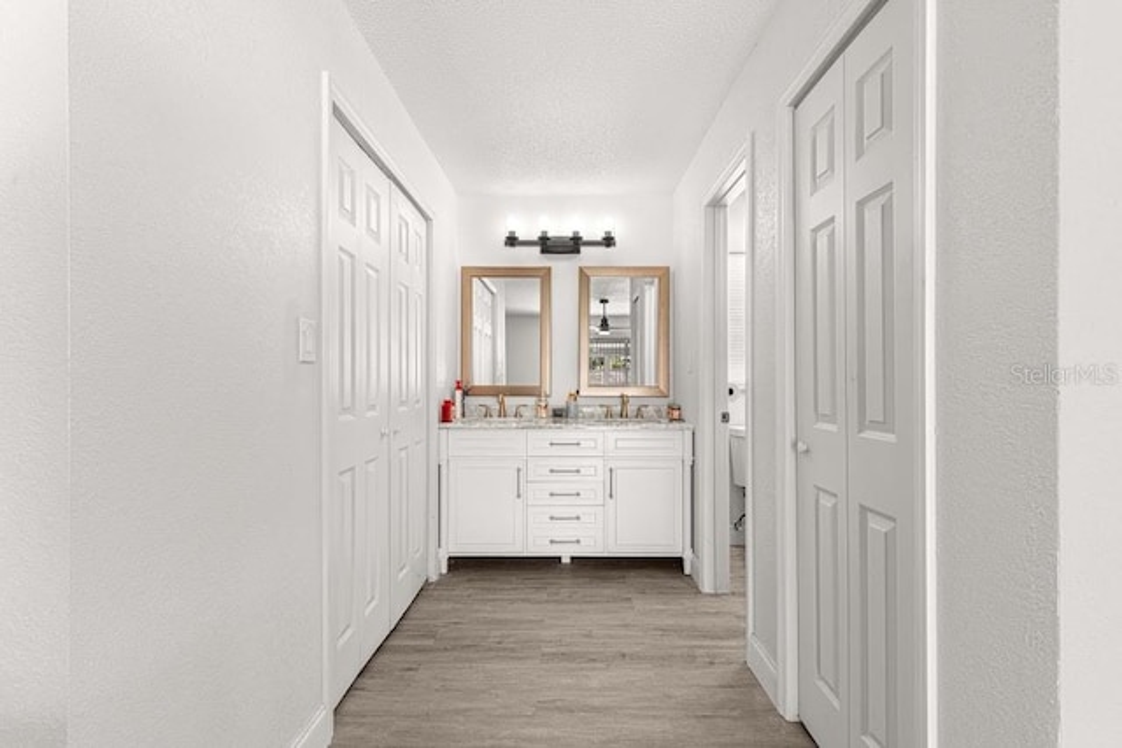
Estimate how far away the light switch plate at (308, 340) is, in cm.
198.6
